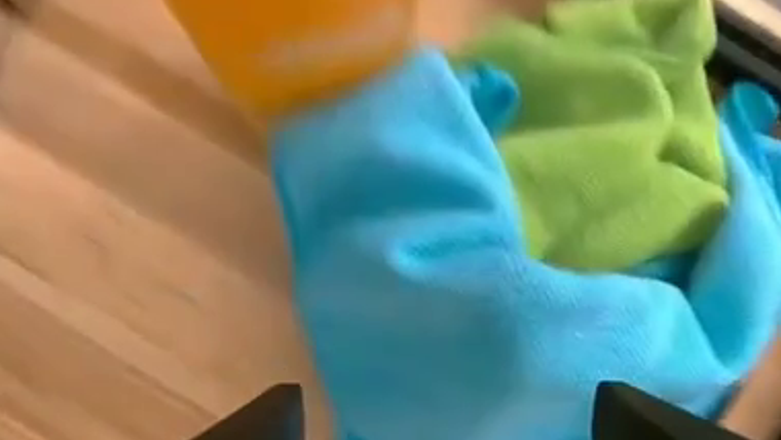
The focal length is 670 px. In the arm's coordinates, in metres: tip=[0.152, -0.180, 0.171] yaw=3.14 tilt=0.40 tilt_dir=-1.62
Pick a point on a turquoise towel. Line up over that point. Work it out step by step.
Turquoise towel: pixel (471, 338)
Where the gripper would land: (421, 364)
Offset right in the picture ≈ 0.014 m
Offset up in the picture ≈ 0.009 m
Picture right, in the arm's axes = (cos(yaw), sin(yaw)) = (cos(3.14), sin(3.14)) = (-1.000, 0.002)
Picture up, in the arm's axes = (-sin(yaw), cos(yaw)) = (-0.002, -1.000)
Move = offset right × picture right + offset up × picture up = 0.014 × (-1.000, 0.002) + 0.009 × (-0.002, -1.000) = (-0.014, -0.009) m
Goal = tip + move = (0.152, -0.180) + (-0.014, -0.009) = (0.138, -0.189) m
Distance to move = √((-0.014)² + (-0.009)²) = 0.017 m
Lined up already (within 0.02 m)? 0.017 < 0.02, so yes
